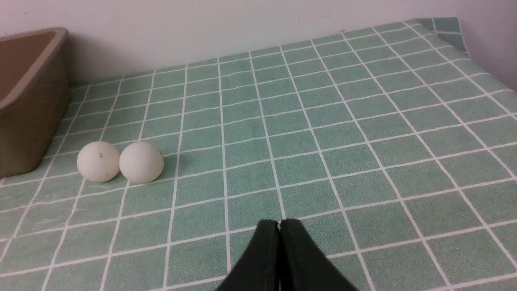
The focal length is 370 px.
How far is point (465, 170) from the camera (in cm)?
31.4
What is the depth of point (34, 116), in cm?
39.1
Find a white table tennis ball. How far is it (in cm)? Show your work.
Location: (99, 154)
Edges: (98, 141), (98, 182)
Span in pixels = 182 − 141 = 41 px
True span ≈ 3.9 cm
Depth = focal length × true span / span in pixels = 370 × 3.9 / 41 = 35.2 cm
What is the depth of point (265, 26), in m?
0.543
